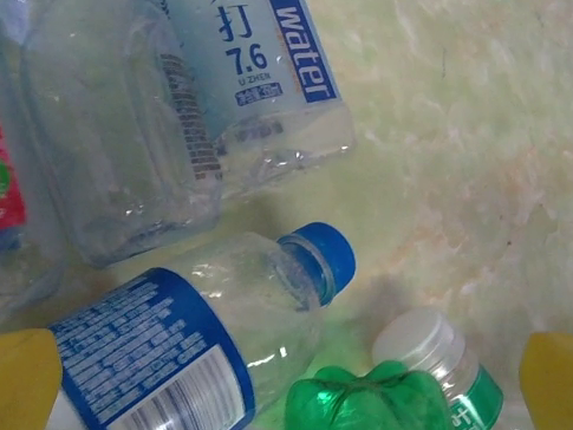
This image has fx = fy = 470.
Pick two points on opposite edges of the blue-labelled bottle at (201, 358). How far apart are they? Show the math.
Physical size ≈ 5.1 cm
Opposite edges: (151, 270), (242, 428)
Apparent size = √((242 - 151)² + (428 - 270)²) = 182 px
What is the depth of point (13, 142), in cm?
11.4
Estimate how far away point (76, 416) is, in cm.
10.2
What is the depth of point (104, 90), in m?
0.132
